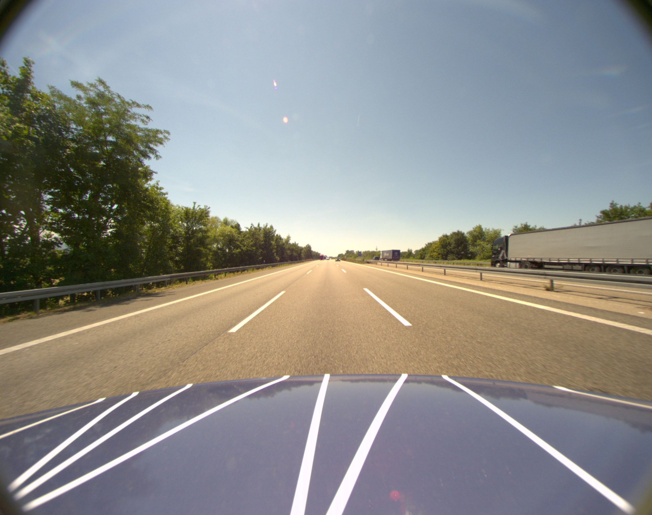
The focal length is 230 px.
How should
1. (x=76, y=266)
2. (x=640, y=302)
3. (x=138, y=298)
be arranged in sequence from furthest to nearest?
(x=76, y=266) → (x=138, y=298) → (x=640, y=302)

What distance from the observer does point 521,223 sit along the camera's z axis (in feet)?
132

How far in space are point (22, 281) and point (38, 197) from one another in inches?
150

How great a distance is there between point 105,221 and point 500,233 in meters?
62.5

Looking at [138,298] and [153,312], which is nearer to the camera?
[153,312]

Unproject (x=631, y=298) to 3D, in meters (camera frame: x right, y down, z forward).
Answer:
(10.00, 1.26, 7.53)

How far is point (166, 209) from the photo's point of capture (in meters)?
18.7

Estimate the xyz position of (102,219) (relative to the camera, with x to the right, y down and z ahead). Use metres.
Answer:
(-12.60, -2.29, 12.80)

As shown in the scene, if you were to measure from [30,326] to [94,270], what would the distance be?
703 centimetres

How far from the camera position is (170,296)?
11162 mm

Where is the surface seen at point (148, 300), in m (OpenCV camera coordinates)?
(-7.85, 1.78, 10.03)

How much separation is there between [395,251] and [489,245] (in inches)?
991

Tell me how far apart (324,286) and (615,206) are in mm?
34078

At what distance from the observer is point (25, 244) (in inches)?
391

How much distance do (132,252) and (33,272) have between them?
5.14 metres

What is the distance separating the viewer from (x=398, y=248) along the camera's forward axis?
230 ft

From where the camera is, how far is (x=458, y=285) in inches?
444

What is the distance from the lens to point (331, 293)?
10.5 metres

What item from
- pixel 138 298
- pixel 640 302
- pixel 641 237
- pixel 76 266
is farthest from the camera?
pixel 641 237

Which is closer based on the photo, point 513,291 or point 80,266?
point 513,291

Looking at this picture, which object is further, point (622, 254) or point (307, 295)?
point (622, 254)

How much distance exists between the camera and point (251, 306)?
27.0 ft

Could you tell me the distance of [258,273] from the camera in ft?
84.8
